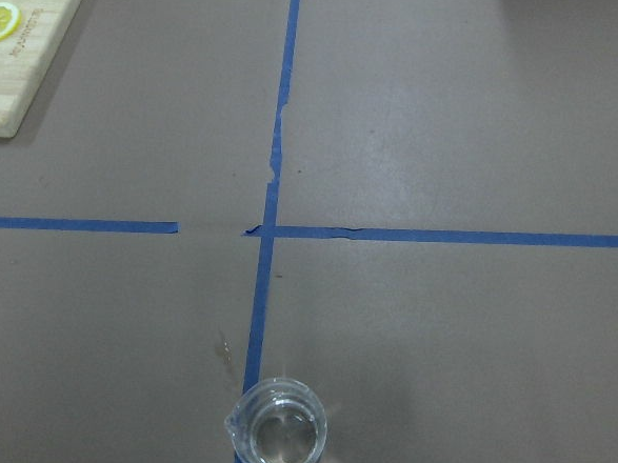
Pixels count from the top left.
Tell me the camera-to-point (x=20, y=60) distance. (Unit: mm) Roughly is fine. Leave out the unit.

452

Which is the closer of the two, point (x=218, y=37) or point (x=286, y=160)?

point (x=286, y=160)

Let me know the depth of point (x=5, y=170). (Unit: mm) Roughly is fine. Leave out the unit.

413

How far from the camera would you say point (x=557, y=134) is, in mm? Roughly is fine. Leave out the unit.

414

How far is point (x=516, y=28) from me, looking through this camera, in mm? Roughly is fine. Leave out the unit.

476

